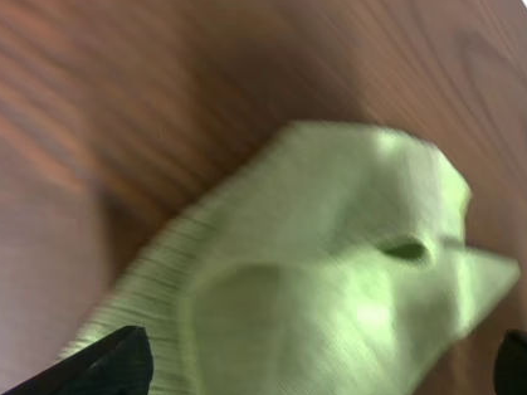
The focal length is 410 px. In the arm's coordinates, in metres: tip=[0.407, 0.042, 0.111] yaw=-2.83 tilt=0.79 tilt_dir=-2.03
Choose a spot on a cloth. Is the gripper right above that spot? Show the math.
Cloth: pixel (307, 289)
Going straight down, the gripper lands at: (172, 290)
Error right in the picture ≈ 0.074 m
Error up in the picture ≈ -0.004 m
Picture right, in the arm's axes = (cos(yaw), sin(yaw)) = (cos(-2.83), sin(-2.83)) = (-0.952, -0.307)
Picture up, in the arm's axes = (-sin(yaw), cos(yaw)) = (0.307, -0.952)
Move = error right × picture right + error up × picture up = 0.074 × (-0.952, -0.307) + (-0.004) × (0.307, -0.952) = (-0.072, -0.019) m
New position = tip + move = (0.407, 0.042) + (-0.072, -0.019) = (0.335, 0.023) m
Length of the move = √((-0.072)² + (-0.019)²) = 0.074 m
Lined up (within 0.02 m)? 0.074 ≥ 0.02, so no
